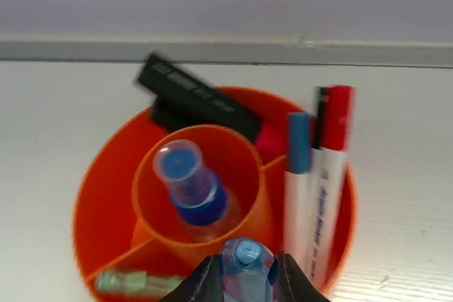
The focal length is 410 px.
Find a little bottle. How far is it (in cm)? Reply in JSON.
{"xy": [207, 209], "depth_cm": 19.2}
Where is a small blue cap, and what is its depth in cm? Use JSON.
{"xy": [299, 122], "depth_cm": 18.9}
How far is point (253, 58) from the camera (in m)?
0.376
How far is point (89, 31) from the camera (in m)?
0.399
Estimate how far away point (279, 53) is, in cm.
37.7
